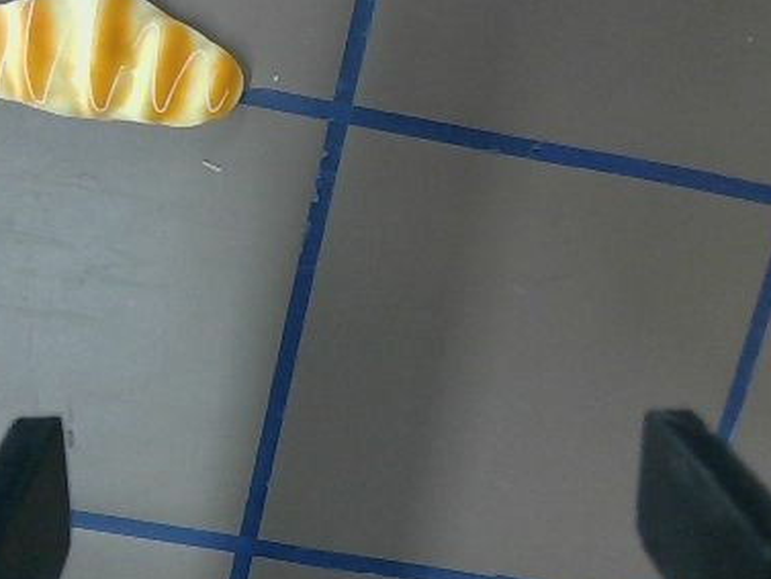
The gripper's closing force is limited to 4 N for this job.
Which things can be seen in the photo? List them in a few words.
Toy bread, blue lines, grey surface, gripper fingers

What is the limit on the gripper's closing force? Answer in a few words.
4 N

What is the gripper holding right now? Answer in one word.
Nothing

What two moves in the plane at right angles to the fingers would put the TCP in line with the toy bread loaf at <99, 58>?
Left: 101 mm and up: 47 mm

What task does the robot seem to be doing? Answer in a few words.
Possibly reaching to pick something up

